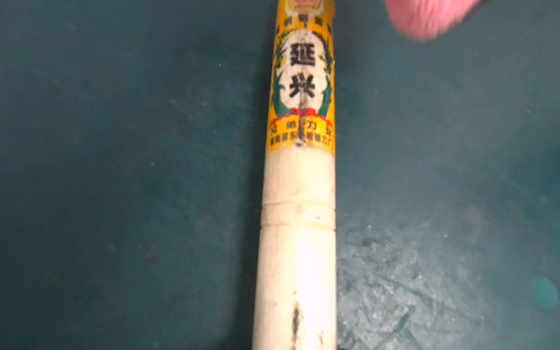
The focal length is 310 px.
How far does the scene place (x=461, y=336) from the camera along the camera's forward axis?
0.330 ft

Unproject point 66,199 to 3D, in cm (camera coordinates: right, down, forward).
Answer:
(-6.7, 0.8, 10.0)

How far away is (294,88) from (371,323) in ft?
0.248

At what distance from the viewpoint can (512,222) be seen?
0.115m

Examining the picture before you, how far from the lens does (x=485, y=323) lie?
103mm

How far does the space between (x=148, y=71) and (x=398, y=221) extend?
4.07 inches

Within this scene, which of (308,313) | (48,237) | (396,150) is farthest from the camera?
(396,150)

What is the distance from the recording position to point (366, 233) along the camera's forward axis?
0.353ft

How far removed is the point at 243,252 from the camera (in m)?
0.101

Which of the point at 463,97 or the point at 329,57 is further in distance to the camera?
the point at 463,97

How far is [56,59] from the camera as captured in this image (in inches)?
4.47

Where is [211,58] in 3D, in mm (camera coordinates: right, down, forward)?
(-25, -40, 121)

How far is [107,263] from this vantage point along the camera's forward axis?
0.096 m

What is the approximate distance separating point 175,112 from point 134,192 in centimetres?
3.0

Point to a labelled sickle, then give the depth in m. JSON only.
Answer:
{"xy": [298, 217], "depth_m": 0.084}

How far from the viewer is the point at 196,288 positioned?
97 millimetres

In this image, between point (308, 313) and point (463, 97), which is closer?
point (308, 313)

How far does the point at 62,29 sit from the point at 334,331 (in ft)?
0.431
